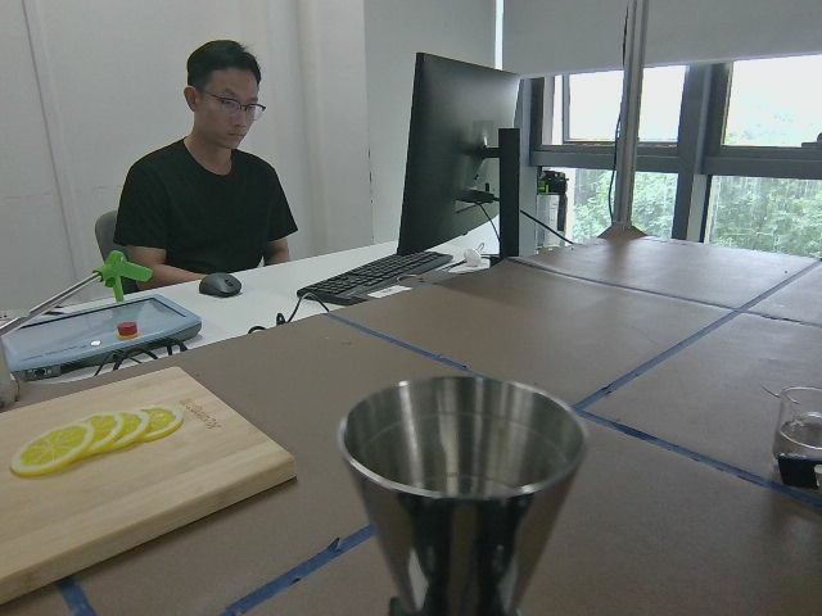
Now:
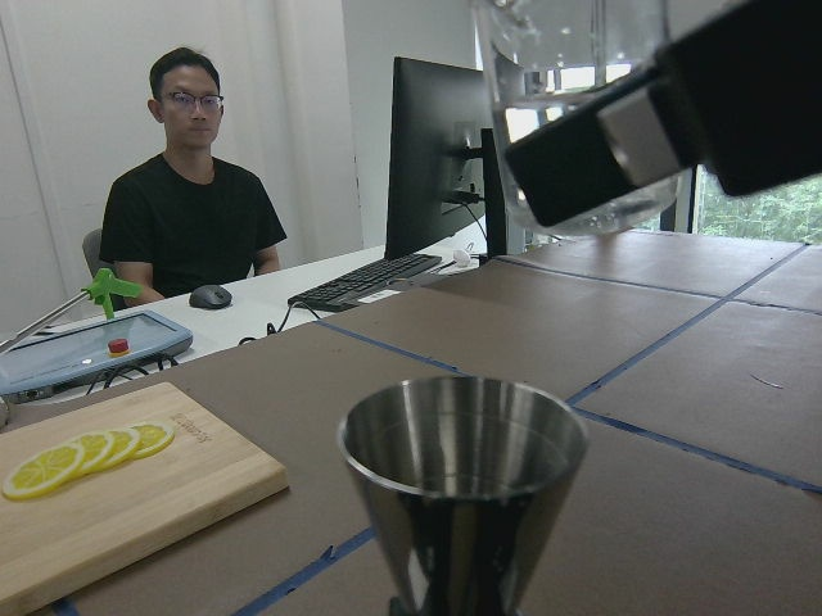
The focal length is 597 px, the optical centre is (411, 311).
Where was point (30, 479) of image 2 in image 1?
[39, 456]
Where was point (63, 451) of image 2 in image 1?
[73, 430]
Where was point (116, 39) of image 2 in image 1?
[136, 23]
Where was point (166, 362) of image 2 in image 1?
[175, 347]
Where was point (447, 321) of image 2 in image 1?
[458, 319]
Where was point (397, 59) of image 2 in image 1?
[419, 55]
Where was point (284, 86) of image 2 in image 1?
[302, 78]
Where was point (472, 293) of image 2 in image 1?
[483, 292]
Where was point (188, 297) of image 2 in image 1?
[198, 283]
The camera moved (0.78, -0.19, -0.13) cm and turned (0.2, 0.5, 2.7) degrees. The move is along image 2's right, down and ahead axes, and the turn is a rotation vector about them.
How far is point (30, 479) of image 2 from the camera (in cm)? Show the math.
Same point in image 1: (39, 456)
Lens distortion: small
Without the rotation = (39, 456) rotated by (-0.2, -0.5, -2.7) degrees = (39, 477)
Shift in x = 39 - 30 = 9 px, too small to triangulate
Depth by eye ≈ 44.1 cm
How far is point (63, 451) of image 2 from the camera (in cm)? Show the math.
Same point in image 1: (73, 430)
Lens distortion: small
Without the rotation = (73, 430) rotated by (-0.2, -0.5, -2.7) degrees = (72, 449)
Shift in x = 72 - 63 = 9 px, too small to triangulate
Depth by eye ≈ 46.6 cm
